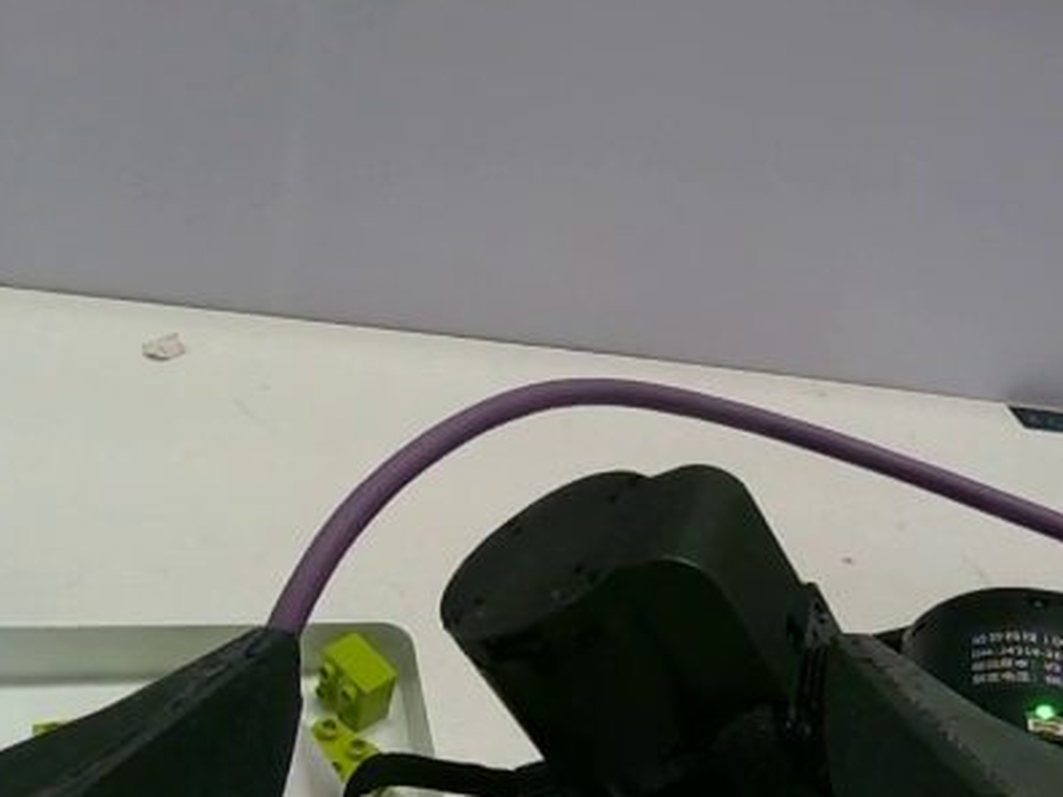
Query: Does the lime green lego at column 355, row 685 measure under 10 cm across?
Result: yes
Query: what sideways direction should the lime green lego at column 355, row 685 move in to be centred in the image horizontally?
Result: right
